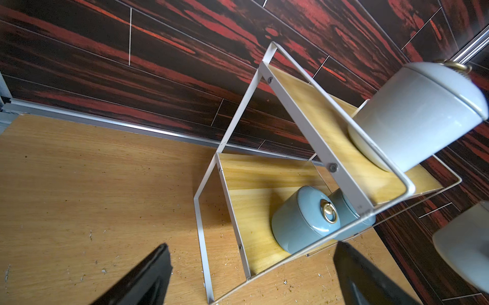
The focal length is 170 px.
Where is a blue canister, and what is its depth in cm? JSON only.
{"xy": [306, 218], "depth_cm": 22.2}
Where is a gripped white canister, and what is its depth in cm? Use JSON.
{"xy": [428, 105], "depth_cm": 13.6}
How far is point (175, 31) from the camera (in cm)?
34.6
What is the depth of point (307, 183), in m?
0.41
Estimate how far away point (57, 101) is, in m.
0.40
